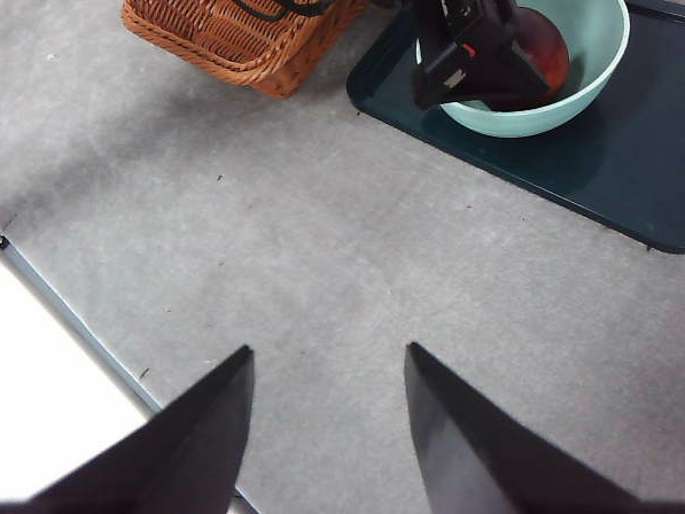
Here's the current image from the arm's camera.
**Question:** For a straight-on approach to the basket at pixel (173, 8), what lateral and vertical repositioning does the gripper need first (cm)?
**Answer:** Move 13.9 cm left and 9.5 cm up to align with the basket.

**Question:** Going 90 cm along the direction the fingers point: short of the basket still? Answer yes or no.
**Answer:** no

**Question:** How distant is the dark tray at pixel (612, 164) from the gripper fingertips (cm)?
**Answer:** 26.7 cm in a straight line.

